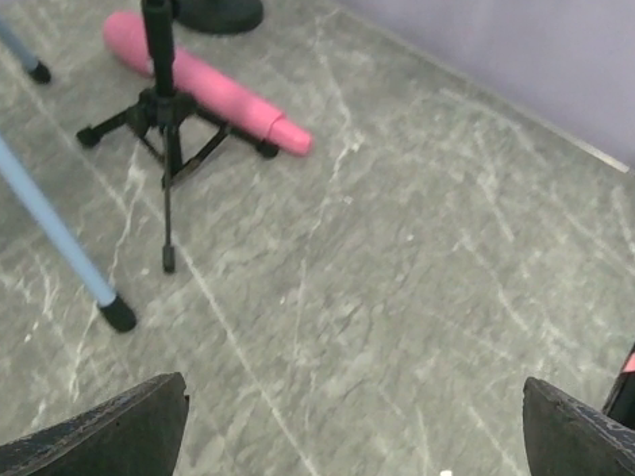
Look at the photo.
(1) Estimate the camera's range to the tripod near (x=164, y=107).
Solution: 42.3 cm
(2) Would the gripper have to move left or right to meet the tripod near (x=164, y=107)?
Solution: Left
